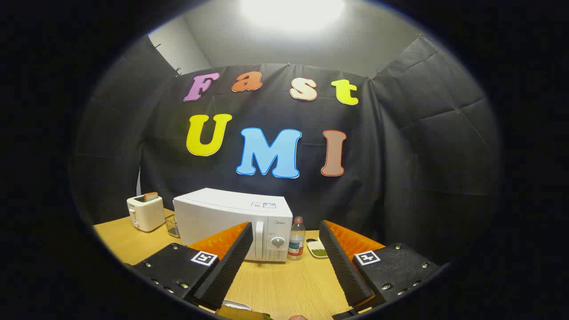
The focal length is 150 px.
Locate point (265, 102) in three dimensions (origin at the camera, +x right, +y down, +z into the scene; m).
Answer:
(-0.141, -0.438, 0.800)

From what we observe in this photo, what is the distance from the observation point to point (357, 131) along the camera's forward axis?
795mm

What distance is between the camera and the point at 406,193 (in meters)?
0.538

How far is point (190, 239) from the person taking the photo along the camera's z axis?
0.343m

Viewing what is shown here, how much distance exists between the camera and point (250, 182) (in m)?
0.750

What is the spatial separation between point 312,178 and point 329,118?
424 millimetres

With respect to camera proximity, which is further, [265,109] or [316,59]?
[316,59]

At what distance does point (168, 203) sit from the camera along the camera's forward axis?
2.236 feet

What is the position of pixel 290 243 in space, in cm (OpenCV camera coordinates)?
(0.5, 29.3, 41.4)

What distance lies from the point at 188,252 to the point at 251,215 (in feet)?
1.047

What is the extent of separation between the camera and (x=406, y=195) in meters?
0.539

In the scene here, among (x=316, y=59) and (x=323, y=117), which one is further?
(x=316, y=59)

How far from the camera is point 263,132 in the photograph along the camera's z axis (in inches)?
30.60

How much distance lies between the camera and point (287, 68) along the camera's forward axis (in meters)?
0.852

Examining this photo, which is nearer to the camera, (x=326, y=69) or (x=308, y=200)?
(x=308, y=200)

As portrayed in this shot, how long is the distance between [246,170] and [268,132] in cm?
26.1

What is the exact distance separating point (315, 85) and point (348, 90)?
237mm
